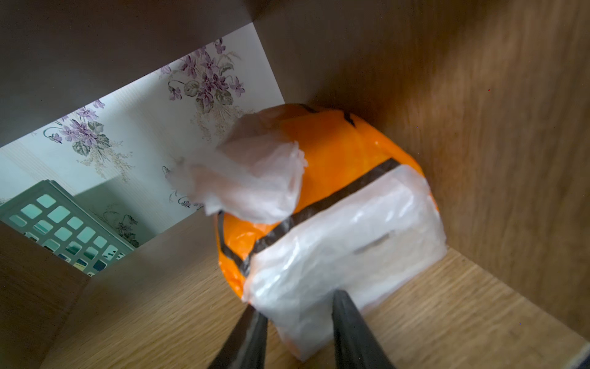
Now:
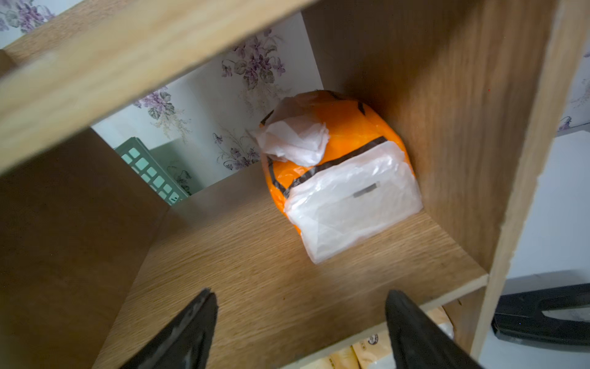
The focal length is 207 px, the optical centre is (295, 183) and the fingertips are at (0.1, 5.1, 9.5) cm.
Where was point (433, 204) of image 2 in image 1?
[469, 237]
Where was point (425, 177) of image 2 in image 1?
[455, 201]
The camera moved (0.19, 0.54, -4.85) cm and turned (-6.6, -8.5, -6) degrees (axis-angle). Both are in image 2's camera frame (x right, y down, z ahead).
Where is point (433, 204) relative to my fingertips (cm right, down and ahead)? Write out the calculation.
Same point in image 1: (469, 237)
Lens distortion: small
Without the rotation = (469, 237) rotated by (6.6, 8.5, 6) degrees = (516, 240)
Disparity in x = 516 - 433 = 83 px
Pixels from centre = 516 - 295 = 221 px
Depth = (focal length * move right - pixels from centre * move ahead) / disparity = (207 * 0.19 - 221 * (-4.85)) / 83 = (39.33 - (-1071.85)) / 83 = 1111.18 / 83 = 13.4 cm
Right of the camera ~ 9.0 cm
Down from the camera ~ 1.2 cm
From the fingertips = (right, down, depth) - fingertips = (9.0, 1.2, 13.4) - (0.1, 5.1, 9.5) = (8.9, -3.9, 3.9) cm
Between the fingers? no
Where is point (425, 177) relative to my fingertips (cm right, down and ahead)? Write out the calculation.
Same point in image 1: (455, 201)
Lens distortion: small
Without the rotation = (455, 201) rotated by (6.6, 8.5, 6) degrees = (507, 199)
Disparity in x = 507 - 425 = 82 px
Pixels from centre = 507 - 295 = 212 px
Depth = (focal length * move right - pixels from centre * move ahead) / disparity = (207 * 0.19 - 212 * (-4.85)) / 82 = (39.33 - (-1028.2)) / 82 = 1067.53 / 82 = 13.0 cm
Right of the camera = (x - centre x) * depth / focal length = (425 - 295) * 13.0 / 207 = 8.2 cm
Down from the camera = (y - centre y) * depth / focal length = (177 - 183) * 13.0 / 207 = -0.4 cm
From the fingertips = (right, down, depth) - fingertips = (8.2, -0.4, 13.0) - (0.1, 5.1, 9.5) = (8.1, -5.5, 3.5) cm
Between the fingers? no
